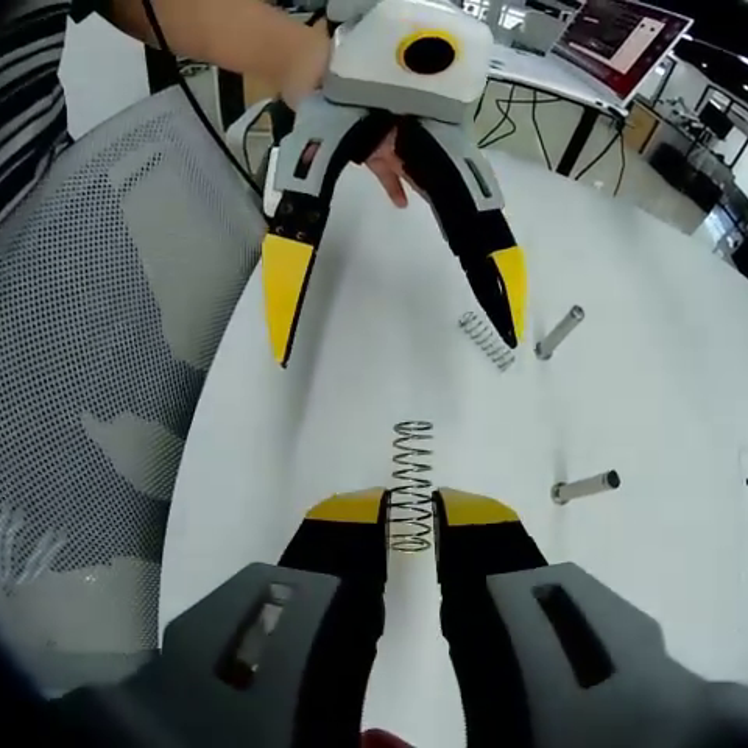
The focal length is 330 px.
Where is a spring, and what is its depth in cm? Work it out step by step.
Pixel: (477, 328)
Opposite edges: (464, 314), (510, 365)
Size in the image = sqrt((510 - 464)^2 + (365 - 314)^2) = 69 px
True size: about 5.6 cm
Distance from the camera = focal length * true size / size in the image = 330 * 5.6 / 69 = 26.8 cm
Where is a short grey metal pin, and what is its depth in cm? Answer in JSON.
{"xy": [544, 349], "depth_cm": 25.0}
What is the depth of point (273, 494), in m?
0.18
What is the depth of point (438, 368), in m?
0.24
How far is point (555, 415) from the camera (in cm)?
23.3
